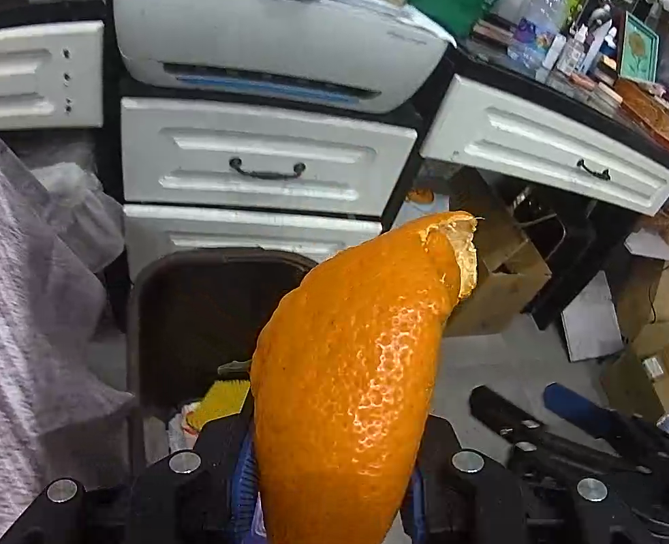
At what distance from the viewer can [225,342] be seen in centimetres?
51.1

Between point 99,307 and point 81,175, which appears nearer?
point 99,307

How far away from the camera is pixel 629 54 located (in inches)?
32.06

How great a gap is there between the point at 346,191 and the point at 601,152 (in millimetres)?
529

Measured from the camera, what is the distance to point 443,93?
22.23 inches

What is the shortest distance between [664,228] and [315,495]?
159.1cm

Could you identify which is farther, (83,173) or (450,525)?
(83,173)

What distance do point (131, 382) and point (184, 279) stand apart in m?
0.146

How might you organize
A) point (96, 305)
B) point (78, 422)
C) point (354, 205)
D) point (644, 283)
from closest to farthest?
point (78, 422) → point (96, 305) → point (354, 205) → point (644, 283)

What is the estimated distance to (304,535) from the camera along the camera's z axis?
0.076m

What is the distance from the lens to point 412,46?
44.9 cm

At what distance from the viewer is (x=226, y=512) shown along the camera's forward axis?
66 mm

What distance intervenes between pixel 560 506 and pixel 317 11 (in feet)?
1.557

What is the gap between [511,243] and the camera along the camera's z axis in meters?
0.946

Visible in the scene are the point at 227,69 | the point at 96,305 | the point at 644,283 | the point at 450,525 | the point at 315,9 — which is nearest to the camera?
the point at 450,525

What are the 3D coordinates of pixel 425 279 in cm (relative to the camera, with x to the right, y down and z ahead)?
(2.0, 0.2, 9.0)

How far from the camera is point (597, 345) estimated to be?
1.288m

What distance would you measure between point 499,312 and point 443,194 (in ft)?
1.255

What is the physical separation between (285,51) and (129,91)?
213mm

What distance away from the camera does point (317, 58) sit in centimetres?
45.1

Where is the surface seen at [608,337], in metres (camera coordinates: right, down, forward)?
(1.031, 0.242, 1.315)

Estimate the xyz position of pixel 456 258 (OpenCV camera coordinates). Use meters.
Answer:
(0.031, -0.004, 0.104)

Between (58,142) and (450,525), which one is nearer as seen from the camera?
(450,525)
